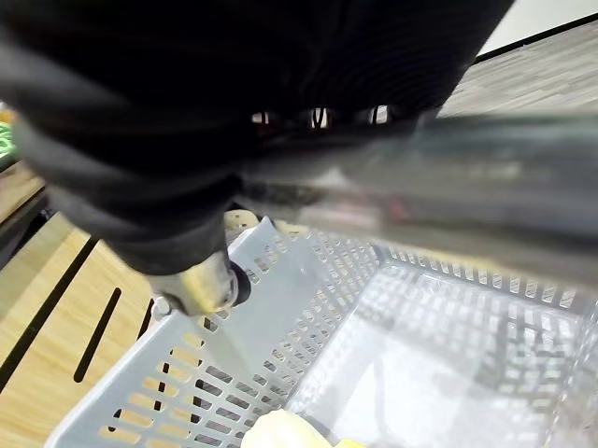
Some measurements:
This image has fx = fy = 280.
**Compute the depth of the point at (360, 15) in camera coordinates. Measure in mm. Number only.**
51

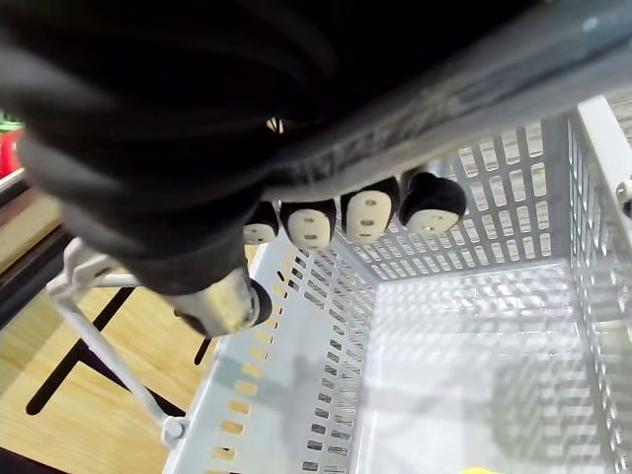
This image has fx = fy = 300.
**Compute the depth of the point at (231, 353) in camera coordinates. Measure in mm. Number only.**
210

